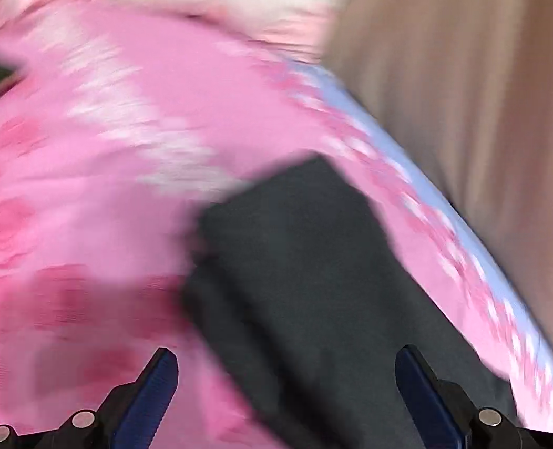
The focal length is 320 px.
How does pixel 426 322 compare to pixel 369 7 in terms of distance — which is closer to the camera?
pixel 426 322

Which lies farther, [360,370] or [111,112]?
[111,112]

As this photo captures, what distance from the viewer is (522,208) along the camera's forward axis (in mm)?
420

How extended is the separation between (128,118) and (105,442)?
21.5cm

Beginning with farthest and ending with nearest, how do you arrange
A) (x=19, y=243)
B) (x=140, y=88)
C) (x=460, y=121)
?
(x=460, y=121) → (x=140, y=88) → (x=19, y=243)

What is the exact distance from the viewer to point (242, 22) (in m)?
0.426

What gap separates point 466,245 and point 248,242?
440mm

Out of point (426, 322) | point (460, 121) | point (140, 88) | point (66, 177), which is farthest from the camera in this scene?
point (460, 121)

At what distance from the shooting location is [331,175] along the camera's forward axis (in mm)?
230

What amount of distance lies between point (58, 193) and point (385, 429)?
21.3 cm

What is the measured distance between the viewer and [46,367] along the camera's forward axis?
0.099 metres

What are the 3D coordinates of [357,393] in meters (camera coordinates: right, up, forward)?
(0.039, -0.081, 0.138)

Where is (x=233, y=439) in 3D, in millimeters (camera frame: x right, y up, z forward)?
(-21, -99, 126)

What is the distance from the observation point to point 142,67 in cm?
26.6

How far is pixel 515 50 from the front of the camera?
325 mm

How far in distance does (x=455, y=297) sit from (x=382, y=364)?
0.786ft

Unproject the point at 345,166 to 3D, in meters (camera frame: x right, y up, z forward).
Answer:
(0.077, 0.066, 0.359)

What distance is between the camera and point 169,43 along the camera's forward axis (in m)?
0.323

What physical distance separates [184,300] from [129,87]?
0.191 metres

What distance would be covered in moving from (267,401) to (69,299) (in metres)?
0.107

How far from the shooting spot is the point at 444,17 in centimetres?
37.8

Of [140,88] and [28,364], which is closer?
[28,364]

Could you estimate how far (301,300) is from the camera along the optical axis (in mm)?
158
